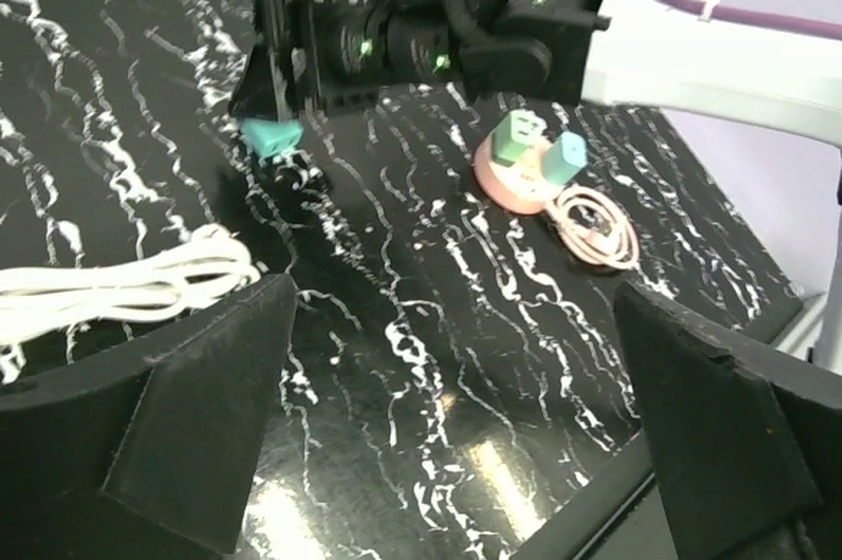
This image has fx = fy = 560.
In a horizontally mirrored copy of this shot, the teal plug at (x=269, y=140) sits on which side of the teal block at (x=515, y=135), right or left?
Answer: right
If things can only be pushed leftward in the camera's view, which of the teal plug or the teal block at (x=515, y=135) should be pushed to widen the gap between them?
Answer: the teal plug
